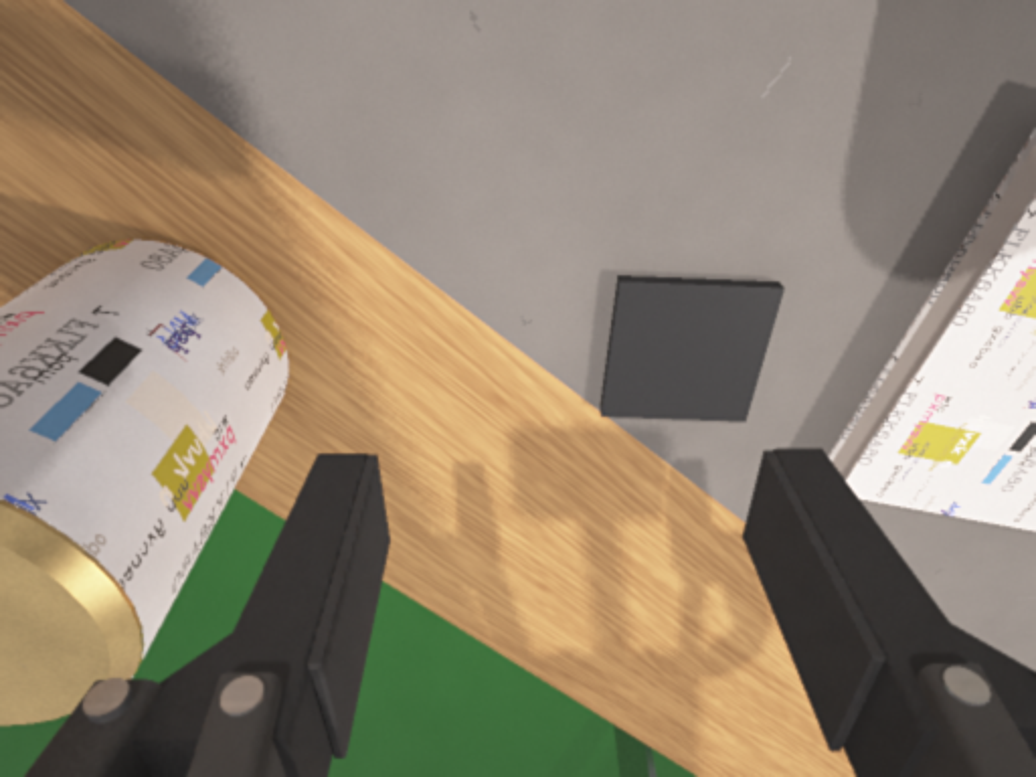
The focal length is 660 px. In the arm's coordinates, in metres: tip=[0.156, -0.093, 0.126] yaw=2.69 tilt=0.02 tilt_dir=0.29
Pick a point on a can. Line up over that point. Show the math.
Can: at (118, 454)
Going straight down, the gripper lands at: (548, 276)
Gap right in the image ≈ -0.092 m
Gap up in the image ≈ -0.001 m
Image right, in the arm's axes = (cos(yaw), sin(yaw)) = (cos(2.69), sin(2.69)) = (-0.900, 0.436)
Image up, in the arm's axes = (-sin(yaw), cos(yaw)) = (-0.436, -0.900)
Move = gap right × image right + gap up × image up = -0.092 × (-0.900, 0.436) + (-0.001) × (-0.436, -0.900) = (0.083, -0.039) m
New position = tip + move = (0.156, -0.093) + (0.083, -0.039) = (0.239, -0.132) m
Length of the move = √(0.083² + (-0.039)²) = 0.092 m
Already lined up (within 0.02 m)? 0.092 ≥ 0.02, so no
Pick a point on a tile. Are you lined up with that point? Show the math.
Tile: at (686, 347)
Going straight down, the gripper lands at: (548, 276)
Gap right in the image ≈ 0.044 m
Gap up in the image ≈ -0.022 m
Image right, in the arm's axes = (cos(yaw), sin(yaw)) = (cos(2.69), sin(2.69)) = (-0.900, 0.436)
Image up, in the arm's axes = (-sin(yaw), cos(yaw)) = (-0.436, -0.900)
Move = gap right × image right + gap up × image up = 0.044 × (-0.900, 0.436) + (-0.022) × (-0.436, -0.900) = (-0.030, 0.039) m
New position = tip + move = (0.156, -0.093) + (-0.030, 0.039) = (0.126, -0.054) m
Length of the move = √((-0.030)² + 0.039²) = 0.049 m
Lined up (within 0.02 m)? 0.049 ≥ 0.02, so no
